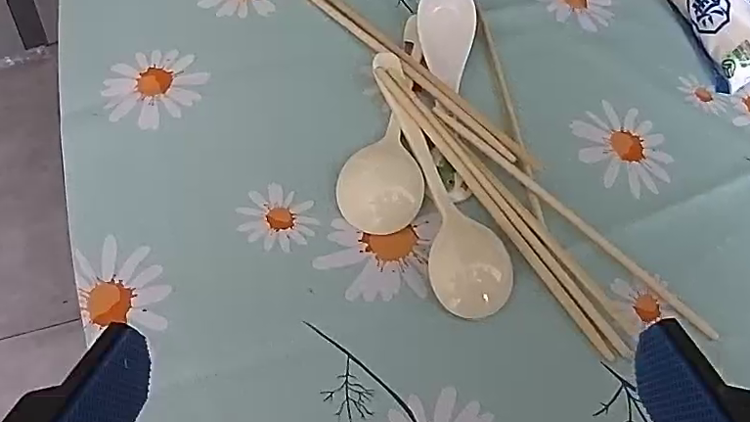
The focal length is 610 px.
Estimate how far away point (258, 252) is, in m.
0.275
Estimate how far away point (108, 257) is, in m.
0.261
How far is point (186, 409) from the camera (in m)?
0.227
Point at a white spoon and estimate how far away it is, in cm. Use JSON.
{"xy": [380, 187], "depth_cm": 29.2}
